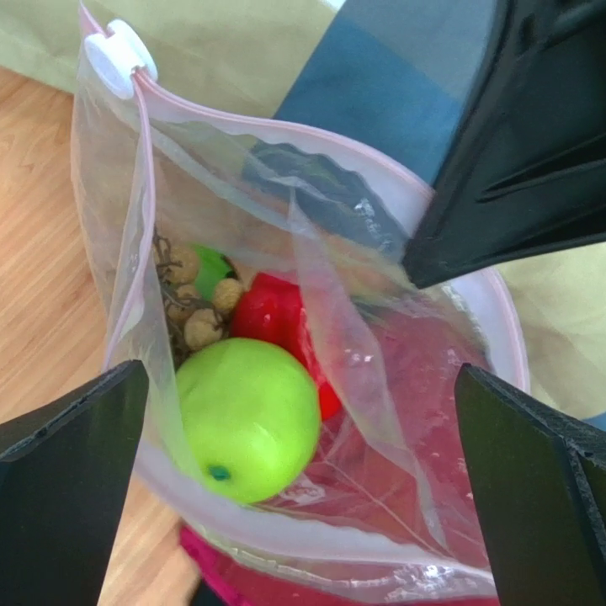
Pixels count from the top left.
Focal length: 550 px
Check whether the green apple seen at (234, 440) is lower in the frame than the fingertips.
Yes.
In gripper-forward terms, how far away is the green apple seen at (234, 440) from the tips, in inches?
1.1 inches.
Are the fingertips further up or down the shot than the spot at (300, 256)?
Down.
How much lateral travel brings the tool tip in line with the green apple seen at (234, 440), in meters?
Left: 0.030 meters.
